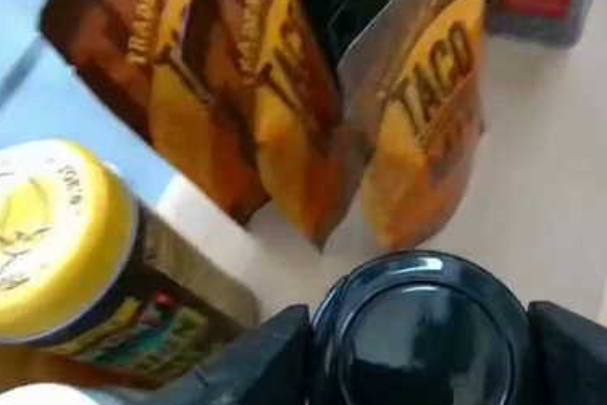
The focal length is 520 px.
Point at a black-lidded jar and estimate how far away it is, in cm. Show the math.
Position in the image: (423, 362)
Opposite edges: (310, 373), (536, 373)
Apparent span = 536 - 310 = 226 px
Actual span ≈ 4.0 cm
Depth = focal length × actual span / apparent span = 520 × 4.0 / 226 = 9.2 cm
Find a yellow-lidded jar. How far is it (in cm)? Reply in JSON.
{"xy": [26, 241], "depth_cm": 11.6}
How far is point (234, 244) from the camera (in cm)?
23.1
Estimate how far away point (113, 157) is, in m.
1.461
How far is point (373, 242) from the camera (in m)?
0.221
